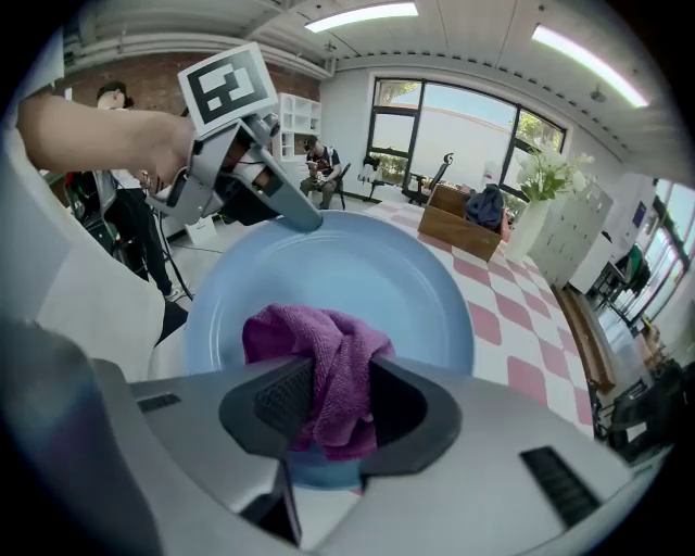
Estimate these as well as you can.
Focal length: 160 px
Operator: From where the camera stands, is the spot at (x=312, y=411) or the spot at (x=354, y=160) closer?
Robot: spot at (x=312, y=411)
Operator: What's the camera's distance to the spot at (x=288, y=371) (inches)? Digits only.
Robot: 2.9
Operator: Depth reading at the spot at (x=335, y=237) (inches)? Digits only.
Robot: 7.5
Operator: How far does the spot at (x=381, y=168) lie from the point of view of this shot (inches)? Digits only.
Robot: 116.8
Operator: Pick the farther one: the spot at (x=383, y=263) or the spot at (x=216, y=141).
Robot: spot at (x=383, y=263)
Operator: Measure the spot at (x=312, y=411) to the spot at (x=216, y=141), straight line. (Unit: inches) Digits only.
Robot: 7.8
